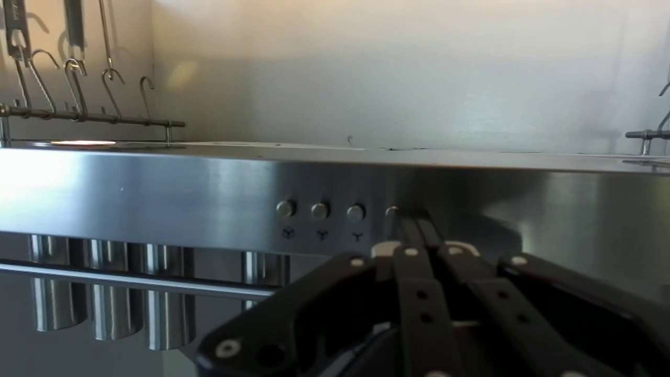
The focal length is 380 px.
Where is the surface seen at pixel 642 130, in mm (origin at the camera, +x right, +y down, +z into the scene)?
(469, -91, 590)

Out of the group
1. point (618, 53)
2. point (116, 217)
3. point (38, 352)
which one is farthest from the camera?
point (618, 53)

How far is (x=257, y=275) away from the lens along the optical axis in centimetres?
23.0

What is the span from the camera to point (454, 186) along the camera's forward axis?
18.1cm

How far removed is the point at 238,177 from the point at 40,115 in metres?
0.352

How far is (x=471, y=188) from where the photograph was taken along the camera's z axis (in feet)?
0.592

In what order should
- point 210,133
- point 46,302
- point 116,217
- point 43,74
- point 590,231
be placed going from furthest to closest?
point 210,133, point 43,74, point 46,302, point 116,217, point 590,231

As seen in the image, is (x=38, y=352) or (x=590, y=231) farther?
(x=38, y=352)

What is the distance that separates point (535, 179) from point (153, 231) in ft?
0.645

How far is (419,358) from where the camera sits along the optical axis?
73mm

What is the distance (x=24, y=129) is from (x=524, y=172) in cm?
48.0

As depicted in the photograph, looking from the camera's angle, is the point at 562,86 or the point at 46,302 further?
the point at 562,86

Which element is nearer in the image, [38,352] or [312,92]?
[38,352]

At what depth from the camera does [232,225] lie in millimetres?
203

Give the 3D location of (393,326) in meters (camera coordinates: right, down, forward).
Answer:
(0.014, 0.035, 0.097)

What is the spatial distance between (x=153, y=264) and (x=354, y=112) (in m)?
0.487

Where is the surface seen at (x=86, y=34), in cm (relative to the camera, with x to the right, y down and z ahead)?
(-32.5, -20.2, 49.9)

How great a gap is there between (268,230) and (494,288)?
0.126m

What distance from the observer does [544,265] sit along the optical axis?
118 millimetres

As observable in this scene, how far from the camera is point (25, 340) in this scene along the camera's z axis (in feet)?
0.996

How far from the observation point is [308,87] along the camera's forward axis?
0.677 meters

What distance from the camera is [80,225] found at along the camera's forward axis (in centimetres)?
21.8

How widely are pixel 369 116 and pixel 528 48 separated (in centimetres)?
27.2
